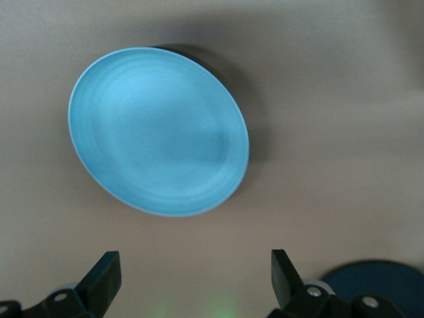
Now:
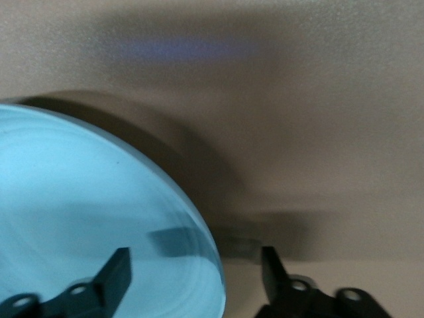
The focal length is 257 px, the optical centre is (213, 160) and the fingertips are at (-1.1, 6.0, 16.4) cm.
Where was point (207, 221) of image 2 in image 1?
[247, 128]
